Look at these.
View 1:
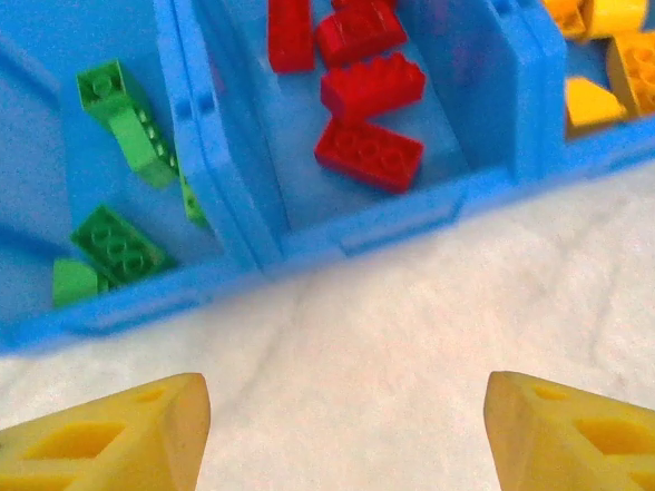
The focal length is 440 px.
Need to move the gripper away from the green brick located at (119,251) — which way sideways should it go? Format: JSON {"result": "right"}
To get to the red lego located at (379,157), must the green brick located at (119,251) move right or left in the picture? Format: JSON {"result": "right"}
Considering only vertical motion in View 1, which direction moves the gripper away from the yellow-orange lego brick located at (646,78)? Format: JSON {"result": "down"}
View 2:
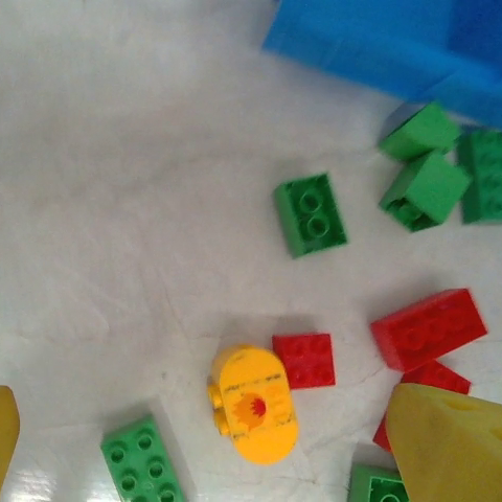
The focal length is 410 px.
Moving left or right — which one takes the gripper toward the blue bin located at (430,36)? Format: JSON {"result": "right"}
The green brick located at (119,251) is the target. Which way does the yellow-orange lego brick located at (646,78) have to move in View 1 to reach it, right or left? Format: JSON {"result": "left"}
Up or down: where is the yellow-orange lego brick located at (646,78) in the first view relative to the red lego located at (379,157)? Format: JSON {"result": "up"}
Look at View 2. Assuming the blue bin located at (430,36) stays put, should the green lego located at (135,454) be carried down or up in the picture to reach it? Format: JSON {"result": "up"}
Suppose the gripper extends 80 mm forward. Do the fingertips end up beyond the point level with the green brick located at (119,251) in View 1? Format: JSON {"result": false}
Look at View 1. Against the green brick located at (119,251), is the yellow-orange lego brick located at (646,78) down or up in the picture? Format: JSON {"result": "up"}
